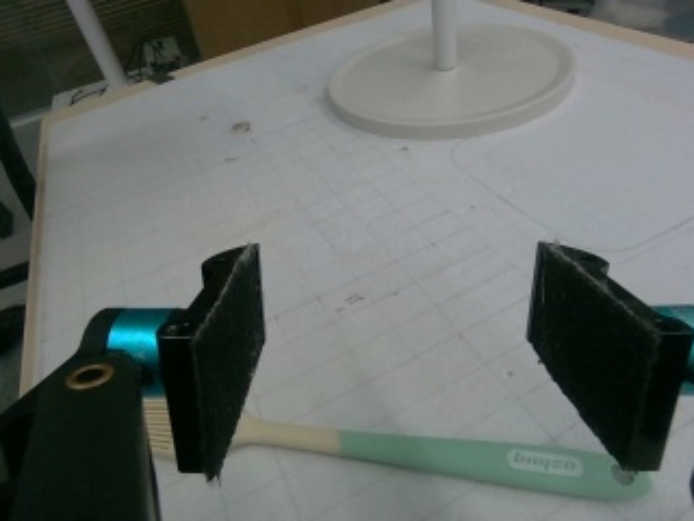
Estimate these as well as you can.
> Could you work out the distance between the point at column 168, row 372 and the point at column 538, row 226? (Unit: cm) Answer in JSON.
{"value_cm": 23.0}
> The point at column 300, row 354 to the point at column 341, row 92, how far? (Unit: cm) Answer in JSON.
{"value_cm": 26.2}
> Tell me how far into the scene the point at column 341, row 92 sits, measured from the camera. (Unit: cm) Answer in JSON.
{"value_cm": 40.2}
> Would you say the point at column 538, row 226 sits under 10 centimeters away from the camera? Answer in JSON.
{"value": false}
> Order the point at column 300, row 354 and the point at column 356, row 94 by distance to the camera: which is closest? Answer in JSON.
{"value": "point at column 300, row 354"}
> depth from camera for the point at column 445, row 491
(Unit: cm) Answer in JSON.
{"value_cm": 16.5}
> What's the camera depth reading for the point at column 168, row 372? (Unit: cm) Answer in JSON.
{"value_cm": 7.0}
